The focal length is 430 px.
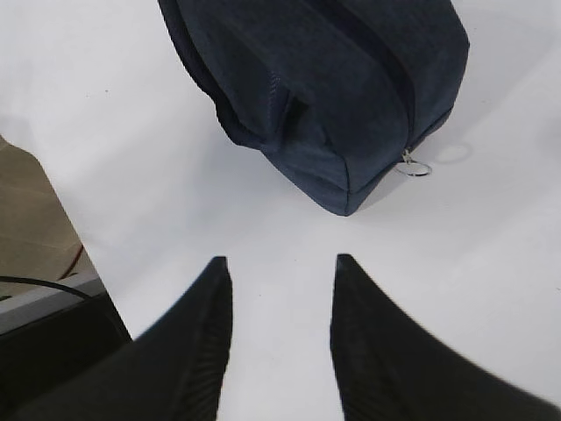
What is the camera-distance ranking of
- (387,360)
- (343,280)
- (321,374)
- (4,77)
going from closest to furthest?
(387,360), (343,280), (321,374), (4,77)

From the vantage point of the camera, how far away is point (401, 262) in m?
0.394

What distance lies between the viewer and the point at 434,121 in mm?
299

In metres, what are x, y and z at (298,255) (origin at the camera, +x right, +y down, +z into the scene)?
(0.015, 0.058, 0.411)

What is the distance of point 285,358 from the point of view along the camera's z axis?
0.393 m

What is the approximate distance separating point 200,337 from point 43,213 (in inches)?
57.08

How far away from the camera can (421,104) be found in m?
0.263

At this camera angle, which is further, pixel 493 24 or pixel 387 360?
pixel 493 24

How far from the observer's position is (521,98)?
0.407m

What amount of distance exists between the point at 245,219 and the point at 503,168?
0.245 meters

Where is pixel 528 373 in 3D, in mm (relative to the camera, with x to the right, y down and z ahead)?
(204, 148, 360)

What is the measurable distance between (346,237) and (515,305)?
0.154m

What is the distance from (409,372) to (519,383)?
36.5cm

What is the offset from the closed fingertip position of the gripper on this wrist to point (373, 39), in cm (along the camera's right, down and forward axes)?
(5.0, -10.9, 11.0)

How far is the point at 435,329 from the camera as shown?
37.8 cm

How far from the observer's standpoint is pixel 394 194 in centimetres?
40.8

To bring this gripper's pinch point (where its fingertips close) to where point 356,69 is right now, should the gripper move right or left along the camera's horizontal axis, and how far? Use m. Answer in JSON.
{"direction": "right", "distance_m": 0.041}

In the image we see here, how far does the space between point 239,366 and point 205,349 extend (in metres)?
0.337

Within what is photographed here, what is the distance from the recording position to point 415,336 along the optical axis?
3.13 inches

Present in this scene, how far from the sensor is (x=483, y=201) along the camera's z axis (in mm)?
393

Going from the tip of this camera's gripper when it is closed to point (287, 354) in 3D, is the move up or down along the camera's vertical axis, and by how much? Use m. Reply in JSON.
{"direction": "down", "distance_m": 0.120}

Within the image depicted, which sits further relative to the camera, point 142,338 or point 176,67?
point 176,67

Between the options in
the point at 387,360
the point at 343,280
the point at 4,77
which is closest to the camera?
the point at 387,360

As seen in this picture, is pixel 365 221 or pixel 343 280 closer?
pixel 343 280

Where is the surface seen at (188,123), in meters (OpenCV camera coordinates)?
(-0.101, -0.077, 0.462)

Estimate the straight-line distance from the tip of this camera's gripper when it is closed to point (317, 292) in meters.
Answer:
0.289
